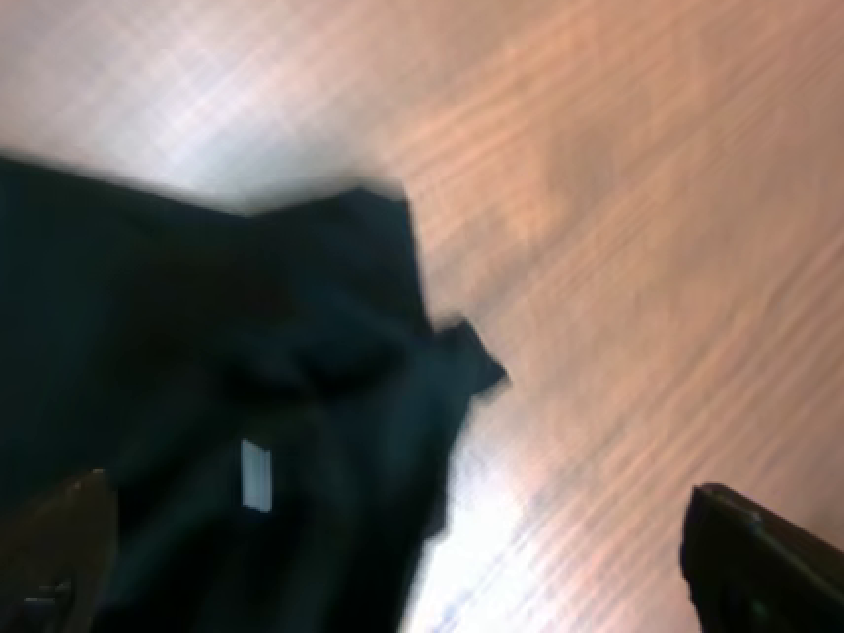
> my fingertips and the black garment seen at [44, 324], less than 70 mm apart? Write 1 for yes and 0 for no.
0
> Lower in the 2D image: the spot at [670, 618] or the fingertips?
the spot at [670, 618]
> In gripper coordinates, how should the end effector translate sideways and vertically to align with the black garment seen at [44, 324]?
124 mm to the left and 39 mm down
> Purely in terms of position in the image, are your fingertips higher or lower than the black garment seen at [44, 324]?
lower
